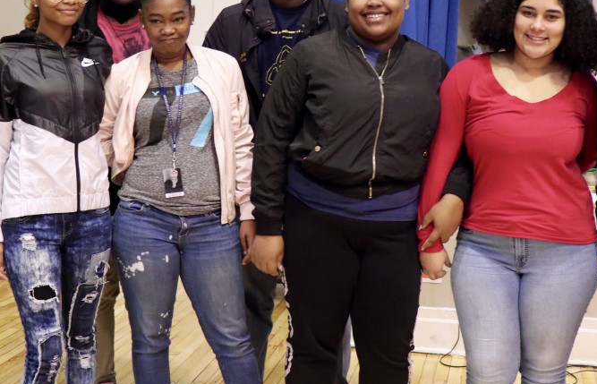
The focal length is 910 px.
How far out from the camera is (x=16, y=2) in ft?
23.4

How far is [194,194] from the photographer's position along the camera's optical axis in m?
2.56

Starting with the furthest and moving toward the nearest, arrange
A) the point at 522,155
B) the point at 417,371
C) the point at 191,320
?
the point at 191,320, the point at 417,371, the point at 522,155

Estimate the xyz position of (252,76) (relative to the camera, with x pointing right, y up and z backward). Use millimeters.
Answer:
(-145, 368, -2885)

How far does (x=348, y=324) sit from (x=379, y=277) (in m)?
1.15

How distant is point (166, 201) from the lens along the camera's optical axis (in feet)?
8.41

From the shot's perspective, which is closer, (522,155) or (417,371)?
(522,155)

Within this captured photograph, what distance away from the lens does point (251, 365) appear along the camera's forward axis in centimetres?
271

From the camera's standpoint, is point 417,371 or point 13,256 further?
point 417,371

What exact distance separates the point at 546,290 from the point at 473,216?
10.3 inches

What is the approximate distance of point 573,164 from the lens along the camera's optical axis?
7.79 feet

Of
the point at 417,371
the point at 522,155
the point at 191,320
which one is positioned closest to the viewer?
the point at 522,155

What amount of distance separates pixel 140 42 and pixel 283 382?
1464 millimetres

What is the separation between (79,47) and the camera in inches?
101

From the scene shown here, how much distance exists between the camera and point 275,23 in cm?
286

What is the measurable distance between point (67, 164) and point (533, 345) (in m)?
1.32

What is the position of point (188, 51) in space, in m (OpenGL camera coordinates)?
(-0.32, 0.41, -2.65)

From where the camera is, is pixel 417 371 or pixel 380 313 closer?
pixel 380 313

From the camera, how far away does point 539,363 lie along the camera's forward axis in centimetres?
240

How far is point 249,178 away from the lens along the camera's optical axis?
2.66 m

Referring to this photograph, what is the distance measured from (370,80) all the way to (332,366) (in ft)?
2.69

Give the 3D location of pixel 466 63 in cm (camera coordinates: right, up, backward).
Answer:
(45, 35, -243)

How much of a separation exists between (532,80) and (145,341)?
1.30m
